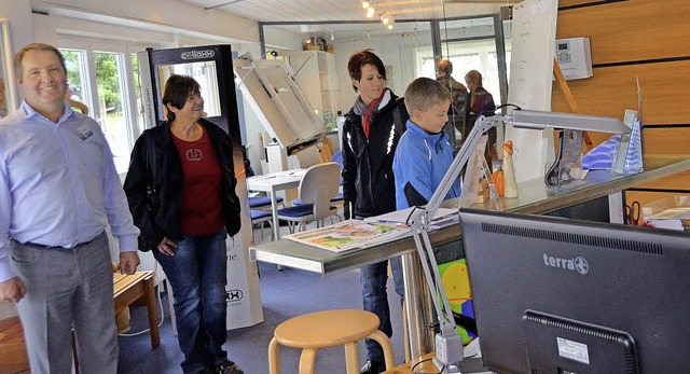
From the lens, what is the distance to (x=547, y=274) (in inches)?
53.0

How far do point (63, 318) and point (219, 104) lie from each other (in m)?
1.97

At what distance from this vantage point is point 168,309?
554cm

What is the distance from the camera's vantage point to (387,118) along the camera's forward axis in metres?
3.44

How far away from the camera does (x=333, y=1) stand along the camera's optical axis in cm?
930

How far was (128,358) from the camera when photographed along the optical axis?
4.46 meters

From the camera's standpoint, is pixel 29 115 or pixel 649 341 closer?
pixel 649 341

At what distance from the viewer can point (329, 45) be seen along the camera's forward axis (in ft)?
42.2

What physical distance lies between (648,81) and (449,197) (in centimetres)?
185

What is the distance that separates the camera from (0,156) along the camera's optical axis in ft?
9.20

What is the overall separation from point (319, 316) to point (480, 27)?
162 inches

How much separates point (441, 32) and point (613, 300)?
10.2 meters

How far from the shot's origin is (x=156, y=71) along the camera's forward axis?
458 centimetres

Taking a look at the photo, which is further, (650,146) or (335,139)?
(335,139)

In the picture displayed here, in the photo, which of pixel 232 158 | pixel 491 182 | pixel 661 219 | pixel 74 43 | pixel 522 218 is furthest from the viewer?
pixel 74 43

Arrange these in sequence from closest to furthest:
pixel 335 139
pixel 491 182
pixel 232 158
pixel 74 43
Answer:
pixel 491 182 < pixel 232 158 < pixel 74 43 < pixel 335 139

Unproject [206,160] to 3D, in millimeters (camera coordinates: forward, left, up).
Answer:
(3777, 662, 129)

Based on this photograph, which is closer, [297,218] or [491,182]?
[491,182]

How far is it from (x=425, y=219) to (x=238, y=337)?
3.19 meters

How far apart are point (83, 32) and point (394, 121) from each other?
145 inches

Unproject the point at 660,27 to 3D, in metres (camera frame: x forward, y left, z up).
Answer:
(4.08, -1.63, 0.82)

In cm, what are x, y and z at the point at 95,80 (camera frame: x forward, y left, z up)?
(639, 202, 86)

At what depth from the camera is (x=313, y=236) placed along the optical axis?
2.11 metres
